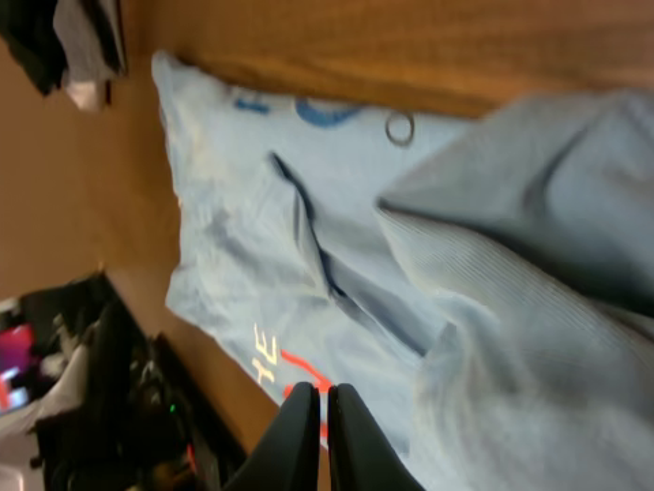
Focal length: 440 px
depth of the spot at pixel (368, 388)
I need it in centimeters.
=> It's roughly 24 cm from the lens.
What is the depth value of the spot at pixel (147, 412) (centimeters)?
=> Roughly 49 cm from the viewpoint.
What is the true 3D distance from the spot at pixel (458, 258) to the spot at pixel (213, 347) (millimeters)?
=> It comes to 375 mm.
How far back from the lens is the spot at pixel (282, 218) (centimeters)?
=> Around 25 cm.
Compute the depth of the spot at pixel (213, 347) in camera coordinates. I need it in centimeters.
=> Roughly 45 cm.
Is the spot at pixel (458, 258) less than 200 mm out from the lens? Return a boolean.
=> true
